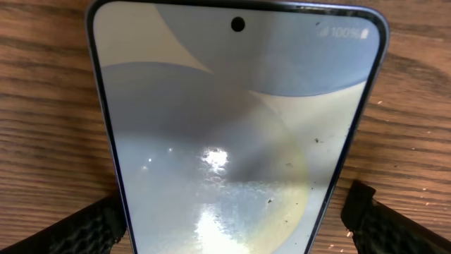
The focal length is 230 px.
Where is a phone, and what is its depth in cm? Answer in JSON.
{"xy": [235, 78], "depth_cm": 6.3}
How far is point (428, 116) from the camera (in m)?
0.07
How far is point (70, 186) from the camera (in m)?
0.09
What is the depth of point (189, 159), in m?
0.08
